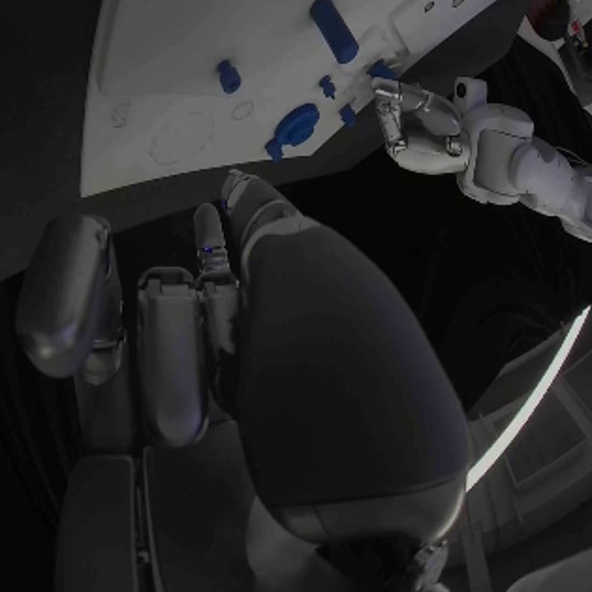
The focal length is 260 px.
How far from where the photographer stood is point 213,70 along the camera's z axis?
0.126 meters

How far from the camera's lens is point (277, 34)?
12.7 cm

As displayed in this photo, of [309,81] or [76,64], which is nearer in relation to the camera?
[76,64]

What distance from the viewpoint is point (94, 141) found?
0.409 ft

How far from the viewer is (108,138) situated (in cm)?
13.1

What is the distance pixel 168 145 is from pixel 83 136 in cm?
7.9

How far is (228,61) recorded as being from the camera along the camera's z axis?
125mm

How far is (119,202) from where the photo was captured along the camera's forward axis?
218 millimetres

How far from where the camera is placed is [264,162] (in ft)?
1.199

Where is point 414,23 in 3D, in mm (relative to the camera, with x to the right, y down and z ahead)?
(130, -221, 184)

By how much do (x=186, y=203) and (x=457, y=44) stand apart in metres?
0.486

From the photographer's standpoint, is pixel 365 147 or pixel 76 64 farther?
pixel 365 147

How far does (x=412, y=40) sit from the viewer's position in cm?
21.5

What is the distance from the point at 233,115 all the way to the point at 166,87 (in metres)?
0.100

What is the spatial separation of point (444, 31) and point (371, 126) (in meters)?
0.283

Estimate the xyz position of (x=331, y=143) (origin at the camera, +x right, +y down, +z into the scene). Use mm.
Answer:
(76, -243, 468)

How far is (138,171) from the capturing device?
0.188 meters

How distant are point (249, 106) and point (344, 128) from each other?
277mm

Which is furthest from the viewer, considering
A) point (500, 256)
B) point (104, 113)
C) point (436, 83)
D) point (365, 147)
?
point (500, 256)

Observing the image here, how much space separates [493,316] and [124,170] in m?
1.327

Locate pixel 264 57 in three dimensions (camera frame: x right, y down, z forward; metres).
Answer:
(-0.020, -0.131, 0.141)

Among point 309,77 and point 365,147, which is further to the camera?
point 365,147

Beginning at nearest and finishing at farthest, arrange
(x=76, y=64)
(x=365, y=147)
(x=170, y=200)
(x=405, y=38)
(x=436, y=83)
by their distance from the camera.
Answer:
(x=76, y=64)
(x=405, y=38)
(x=170, y=200)
(x=436, y=83)
(x=365, y=147)
